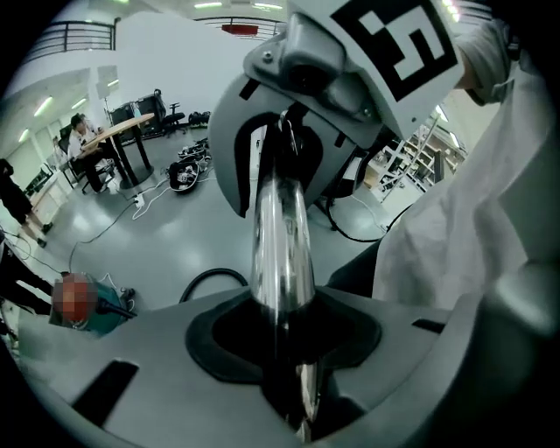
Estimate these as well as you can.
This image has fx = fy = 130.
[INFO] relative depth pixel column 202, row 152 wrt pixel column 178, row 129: -913 mm.
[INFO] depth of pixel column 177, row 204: 1111 mm.
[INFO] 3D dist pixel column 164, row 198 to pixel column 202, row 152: 883 mm.
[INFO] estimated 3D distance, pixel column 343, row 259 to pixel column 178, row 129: 4454 mm.
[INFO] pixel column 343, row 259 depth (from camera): 1074 mm.
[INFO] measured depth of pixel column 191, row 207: 1120 mm.
